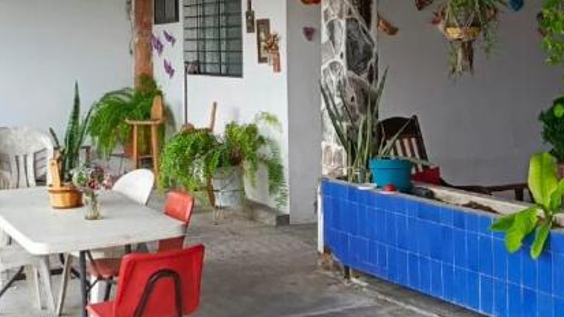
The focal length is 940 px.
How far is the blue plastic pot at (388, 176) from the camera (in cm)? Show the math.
Opposite edges: (370, 174), (412, 174)
True size ≈ 25.2 cm
Size in pixels = 412 - 370 = 42 px
Depth = focal length · true size / size in pixels = 940 · 25.2 / 42 = 564.0 cm
